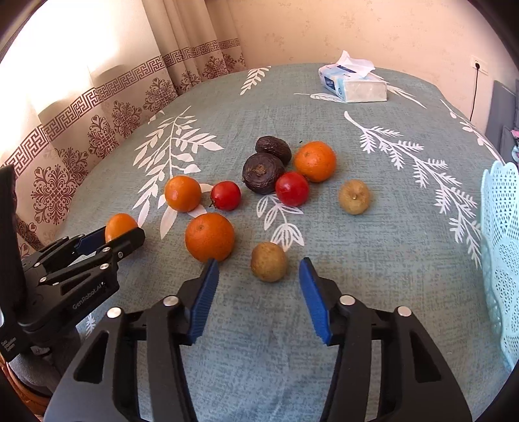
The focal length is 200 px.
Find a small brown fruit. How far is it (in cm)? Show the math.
Position in the image: (269, 261)
Edges: (250, 262), (288, 262)
Size in the image = 288 - 250 = 38 px
True size: about 2.5 cm
Distance from the camera = focal length * true size / size in the image = 200 * 2.5 / 38 = 13.2 cm
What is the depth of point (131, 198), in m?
0.24
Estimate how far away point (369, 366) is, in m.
0.04
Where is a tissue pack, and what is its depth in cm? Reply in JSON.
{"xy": [353, 82], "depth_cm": 25.3}
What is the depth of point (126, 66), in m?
0.39
